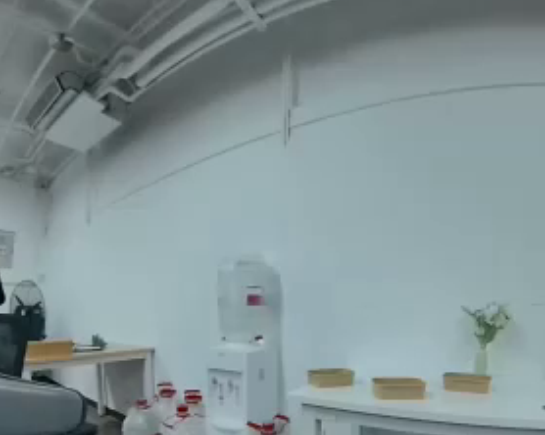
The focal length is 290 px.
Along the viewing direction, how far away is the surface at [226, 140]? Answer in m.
2.29
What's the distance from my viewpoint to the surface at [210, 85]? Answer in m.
2.64
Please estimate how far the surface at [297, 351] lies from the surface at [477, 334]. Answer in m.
0.93
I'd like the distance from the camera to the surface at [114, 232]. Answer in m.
2.98
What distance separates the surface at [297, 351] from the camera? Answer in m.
1.49
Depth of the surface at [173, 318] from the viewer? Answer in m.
2.14
